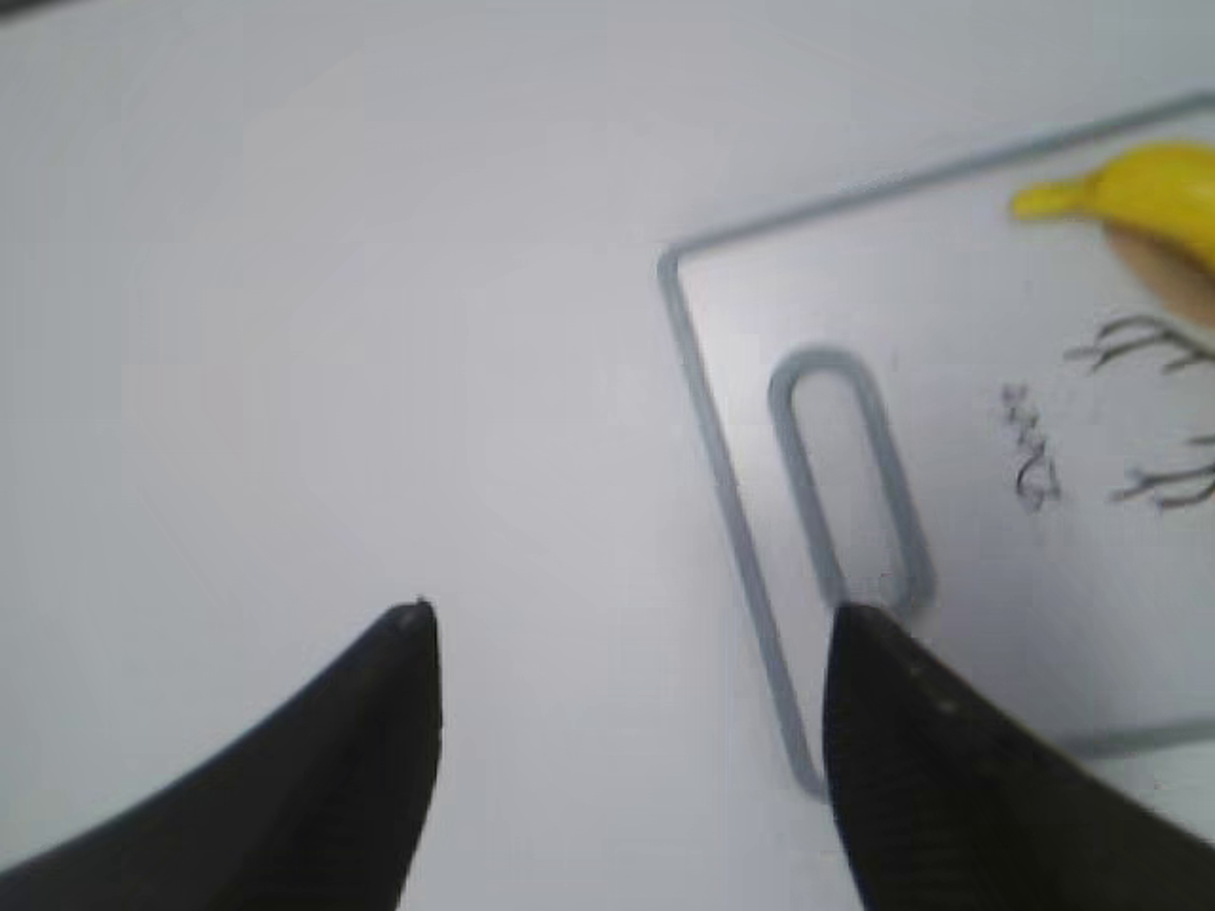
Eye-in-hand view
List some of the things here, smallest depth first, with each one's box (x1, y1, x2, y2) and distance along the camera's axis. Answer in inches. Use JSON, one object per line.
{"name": "yellow banana", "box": [1012, 142, 1215, 273], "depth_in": 12.4}
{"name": "white cutting board", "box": [666, 99, 1215, 769], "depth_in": 13.0}

